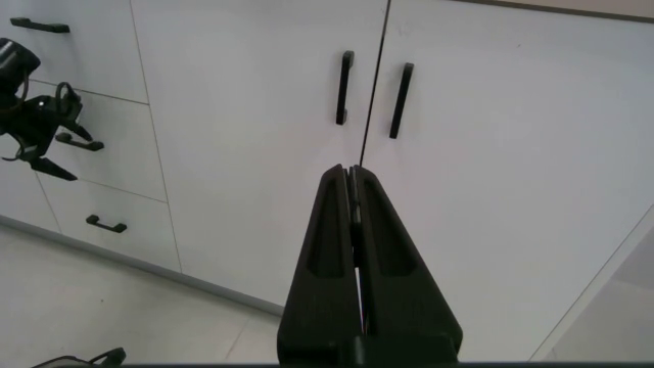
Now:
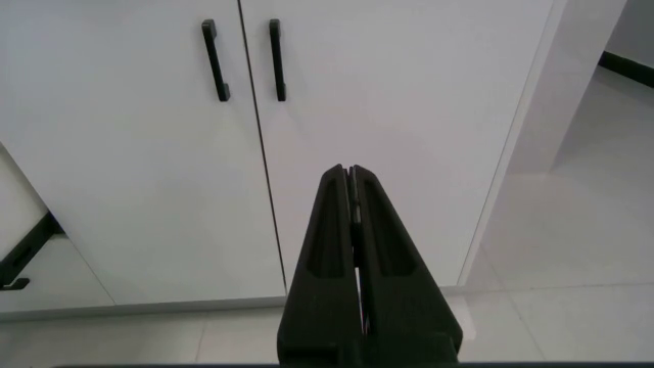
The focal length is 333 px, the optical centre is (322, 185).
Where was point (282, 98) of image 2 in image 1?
[393, 135]
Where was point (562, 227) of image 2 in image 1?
out of view
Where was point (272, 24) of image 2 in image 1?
[407, 67]
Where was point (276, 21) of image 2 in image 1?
[411, 66]
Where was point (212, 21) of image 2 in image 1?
[352, 53]
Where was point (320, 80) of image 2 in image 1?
[435, 128]
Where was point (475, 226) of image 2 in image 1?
[555, 324]
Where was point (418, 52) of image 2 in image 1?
[546, 127]
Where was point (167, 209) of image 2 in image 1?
[254, 204]
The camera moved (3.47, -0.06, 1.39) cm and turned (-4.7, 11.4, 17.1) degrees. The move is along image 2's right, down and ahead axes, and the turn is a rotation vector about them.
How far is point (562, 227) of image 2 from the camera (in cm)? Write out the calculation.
In image 1: out of view, so can't triangulate
Depth ≈ 95.7 cm
